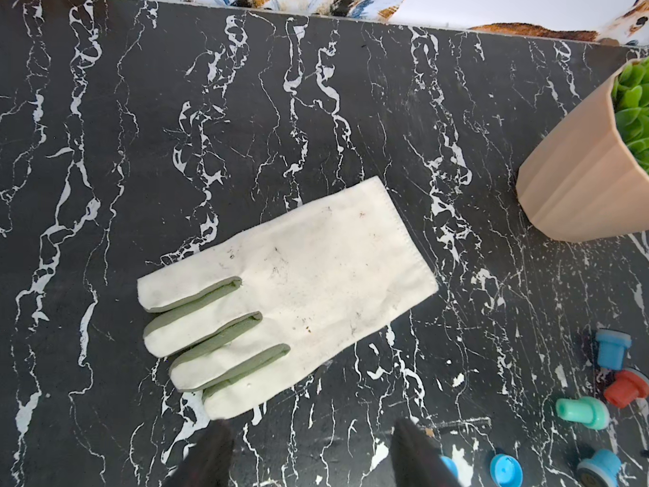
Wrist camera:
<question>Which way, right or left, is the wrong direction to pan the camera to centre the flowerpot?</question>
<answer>left</answer>
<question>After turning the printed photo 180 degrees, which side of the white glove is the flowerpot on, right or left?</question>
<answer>left</answer>
